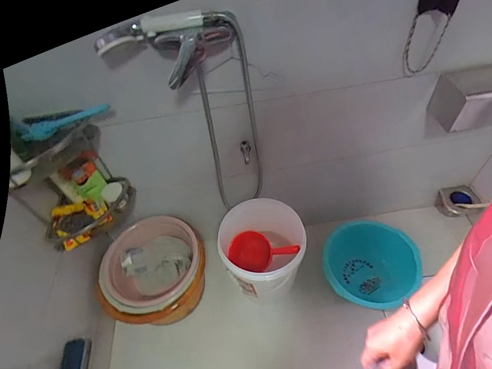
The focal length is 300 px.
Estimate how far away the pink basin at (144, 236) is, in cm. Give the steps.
Edge pixels: (100, 263), (198, 263)
Physical size parallel to the image plane: about 36.3 cm
Size in pixels = 198 - 100 = 98 px
Distance from the camera = focal length * physical size / size in pixels = 300 * 36.3 / 98 = 111.1 cm
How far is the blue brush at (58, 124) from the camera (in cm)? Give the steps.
Edge pixels: (16, 129), (110, 108)
Physical size parallel to the image plane: about 25.5 cm
Size in pixels = sqrt((110 - 16)^2 + (129 - 108)^2) = 96 px
Distance from the camera = focal length * physical size / size in pixels = 300 * 25.5 / 96 = 79.7 cm
